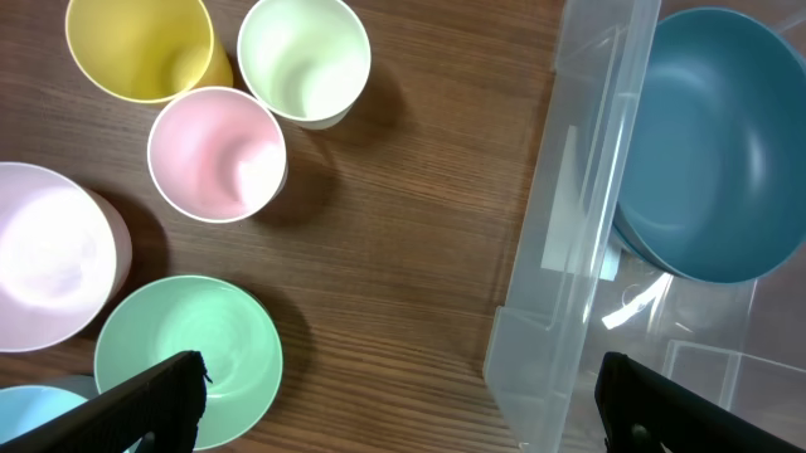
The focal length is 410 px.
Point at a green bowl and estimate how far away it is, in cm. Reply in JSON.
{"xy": [189, 312], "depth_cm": 31.1}
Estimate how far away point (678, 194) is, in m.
0.36
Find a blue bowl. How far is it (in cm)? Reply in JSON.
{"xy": [712, 195], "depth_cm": 35.7}
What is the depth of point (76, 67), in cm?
29.6
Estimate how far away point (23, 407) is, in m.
0.27
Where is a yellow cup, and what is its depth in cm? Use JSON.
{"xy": [146, 49], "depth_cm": 27.7}
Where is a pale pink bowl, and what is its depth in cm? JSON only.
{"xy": [66, 240], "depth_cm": 29.6}
